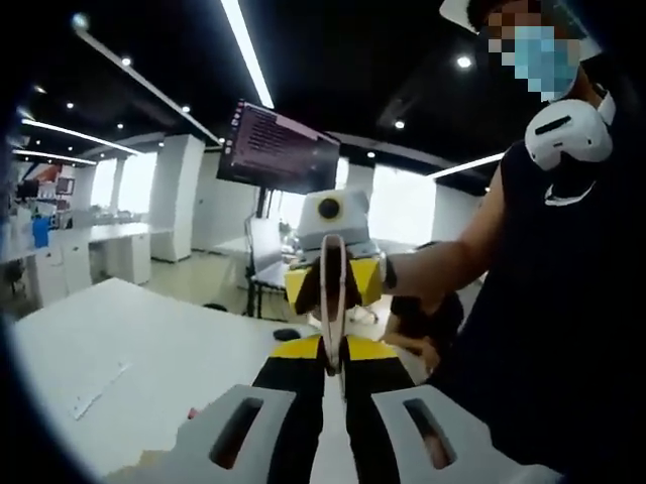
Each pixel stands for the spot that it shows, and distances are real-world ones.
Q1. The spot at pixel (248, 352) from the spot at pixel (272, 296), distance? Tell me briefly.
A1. The distance is about 2.30 metres.

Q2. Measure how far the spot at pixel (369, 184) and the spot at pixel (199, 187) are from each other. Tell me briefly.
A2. They're about 4.01 metres apart.

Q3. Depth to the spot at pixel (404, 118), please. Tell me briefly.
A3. Close to 2.75 metres.

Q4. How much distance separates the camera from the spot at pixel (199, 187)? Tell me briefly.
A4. That's 4.23 metres.

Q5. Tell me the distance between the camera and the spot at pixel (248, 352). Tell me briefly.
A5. 0.56 metres, roughly.

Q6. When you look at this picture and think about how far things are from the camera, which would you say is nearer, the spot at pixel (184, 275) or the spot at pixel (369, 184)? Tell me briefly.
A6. It looks like the spot at pixel (184, 275) is nearer.

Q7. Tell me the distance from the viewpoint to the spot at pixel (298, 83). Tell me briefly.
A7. 2.24 metres from the camera.

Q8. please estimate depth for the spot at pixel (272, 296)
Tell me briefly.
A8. Maybe 2.77 metres.

